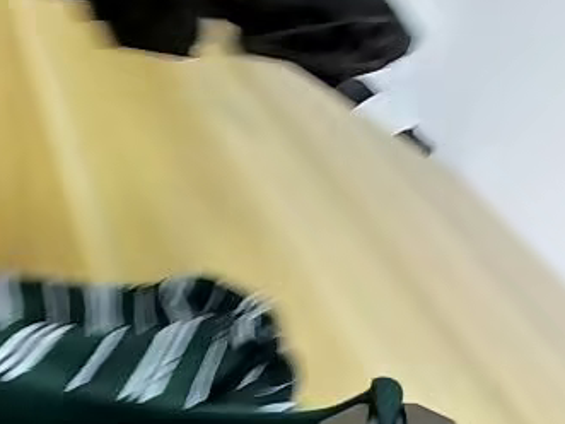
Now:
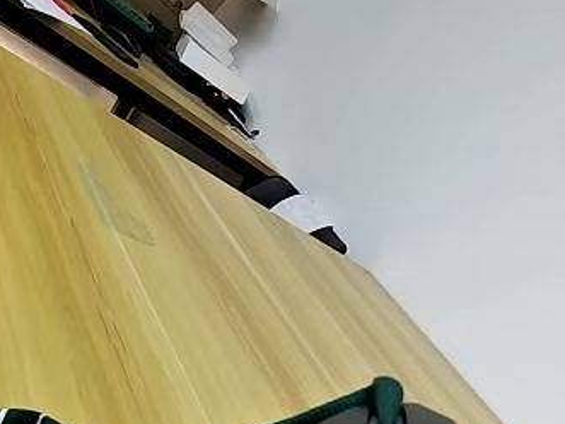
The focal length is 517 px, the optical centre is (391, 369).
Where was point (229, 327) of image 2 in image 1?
[347, 216]
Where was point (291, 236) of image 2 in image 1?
[382, 135]
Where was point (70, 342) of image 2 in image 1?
[218, 217]
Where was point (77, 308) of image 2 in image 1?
[216, 186]
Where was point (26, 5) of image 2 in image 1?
out of view
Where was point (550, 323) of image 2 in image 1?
out of view
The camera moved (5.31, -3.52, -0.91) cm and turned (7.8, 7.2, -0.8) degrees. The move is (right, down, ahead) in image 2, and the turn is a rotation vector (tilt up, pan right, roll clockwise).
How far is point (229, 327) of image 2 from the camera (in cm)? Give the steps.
Match in image 1: (347, 216)
Lens distortion: small
Corrected for the turn = (347, 216) rotated by (-7.8, -7.2, 0.8) degrees = (284, 287)
Parallax in x = 284 - 229 = 55 px
Pixels from centre = 284 - 391 = -107 px
Depth = (focal length × move right - pixels from centre × move ahead) / parallax = (517 × 5.31 - (-107) × (-0.91)) / 55 = (2745.27 - 97.37) / 55 = 2647.9 / 55 = 48.1 cm
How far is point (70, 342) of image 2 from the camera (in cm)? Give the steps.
Match in image 1: (218, 217)
Lens distortion: small
Corrected for the turn = (218, 217) rotated by (-7.8, -7.2, 0.8) degrees = (151, 282)
Parallax in x = 151 - 70 = 81 px
Pixels from centre = 151 - 391 = -240 px
Depth = (focal length × move right - pixels from centre × move ahead) / parallax = (517 × 5.31 - (-240) × (-0.91)) / 81 = (2745.27 - 218.4) / 81 = 2526.87 / 81 = 31.2 cm
